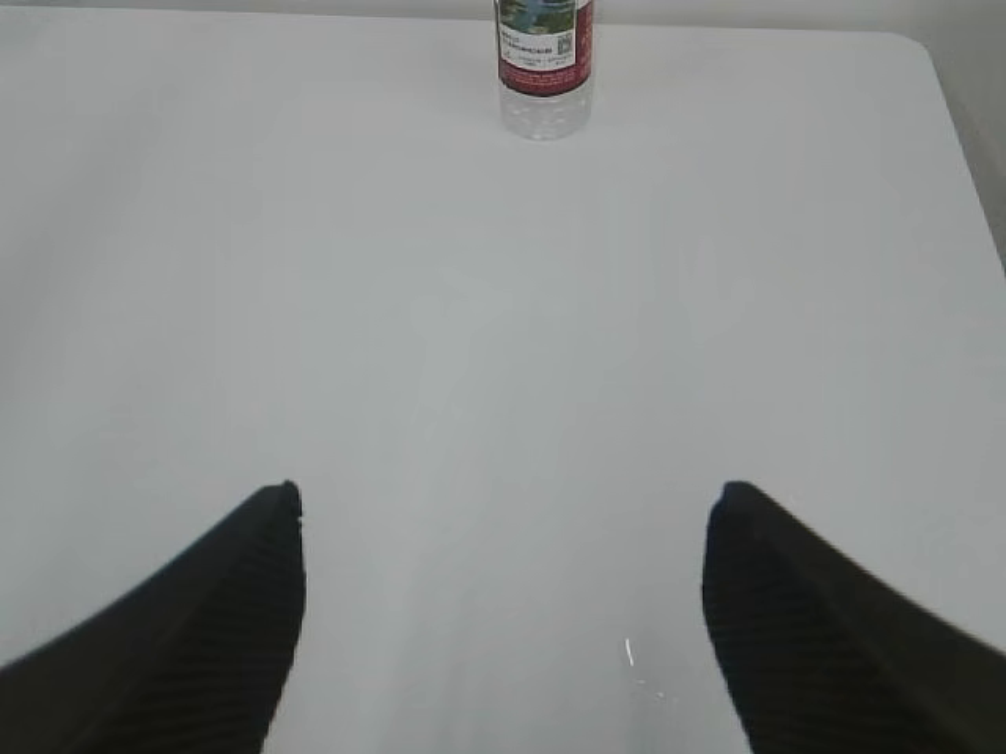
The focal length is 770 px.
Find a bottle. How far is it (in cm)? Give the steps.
Position in the image: (543, 35)
Opposite edges: (499, 69), (590, 69)
Apparent span = 590 - 499 = 91 px
Actual span ≈ 5.9 cm
Depth = focal length * actual span / apparent span = 770 * 5.9 / 91 = 49.9 cm
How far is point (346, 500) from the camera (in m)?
0.367
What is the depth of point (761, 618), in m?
0.098
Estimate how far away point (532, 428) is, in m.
0.386
